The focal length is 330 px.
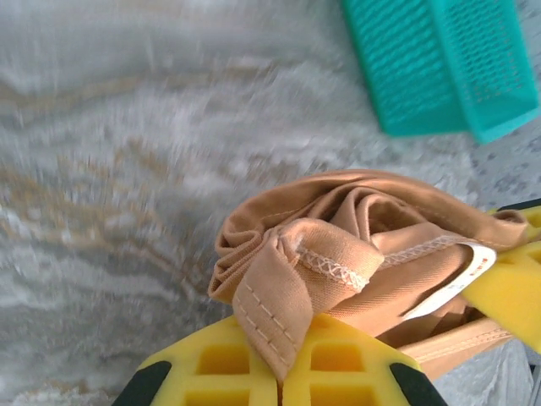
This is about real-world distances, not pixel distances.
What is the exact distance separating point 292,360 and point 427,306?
7.6cm

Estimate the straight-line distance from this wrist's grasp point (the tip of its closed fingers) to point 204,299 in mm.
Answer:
133

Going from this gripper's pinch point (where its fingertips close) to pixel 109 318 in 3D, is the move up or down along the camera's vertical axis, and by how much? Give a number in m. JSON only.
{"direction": "down", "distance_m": 0.027}

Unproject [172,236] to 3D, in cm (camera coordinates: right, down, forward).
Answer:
(-6.4, 2.1, 20.8)

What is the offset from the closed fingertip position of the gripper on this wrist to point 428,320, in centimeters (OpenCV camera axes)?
(5.9, 1.1, 3.6)

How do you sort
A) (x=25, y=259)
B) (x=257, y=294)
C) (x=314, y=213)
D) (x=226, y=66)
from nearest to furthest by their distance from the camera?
(x=257, y=294) → (x=314, y=213) → (x=25, y=259) → (x=226, y=66)

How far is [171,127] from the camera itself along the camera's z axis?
0.220 metres

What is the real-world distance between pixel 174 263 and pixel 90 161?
76 millimetres

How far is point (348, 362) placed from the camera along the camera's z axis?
7.0cm

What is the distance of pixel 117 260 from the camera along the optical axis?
0.185 meters

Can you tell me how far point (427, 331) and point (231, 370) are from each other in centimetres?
9.2

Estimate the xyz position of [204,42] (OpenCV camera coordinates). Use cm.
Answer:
(-5.3, -12.1, 24.9)

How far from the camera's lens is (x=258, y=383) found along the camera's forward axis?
5.7cm

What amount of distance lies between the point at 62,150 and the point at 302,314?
0.170 m

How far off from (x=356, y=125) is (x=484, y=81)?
33.9cm

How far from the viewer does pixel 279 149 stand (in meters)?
0.280

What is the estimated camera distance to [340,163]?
0.332 meters

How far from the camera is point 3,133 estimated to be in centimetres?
16.1

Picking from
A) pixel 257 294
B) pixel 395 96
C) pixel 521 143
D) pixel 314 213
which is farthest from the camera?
pixel 521 143

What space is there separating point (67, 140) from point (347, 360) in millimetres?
181

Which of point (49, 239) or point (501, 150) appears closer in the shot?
point (49, 239)

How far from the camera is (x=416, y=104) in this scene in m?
0.342

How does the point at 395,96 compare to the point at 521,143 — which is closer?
the point at 395,96

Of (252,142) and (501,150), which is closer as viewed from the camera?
(252,142)

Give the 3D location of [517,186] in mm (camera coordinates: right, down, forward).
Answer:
(442, -31, 597)

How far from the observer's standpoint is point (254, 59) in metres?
0.279

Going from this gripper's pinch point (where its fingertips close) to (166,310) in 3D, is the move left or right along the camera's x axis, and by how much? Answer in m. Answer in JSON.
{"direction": "left", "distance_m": 0.066}
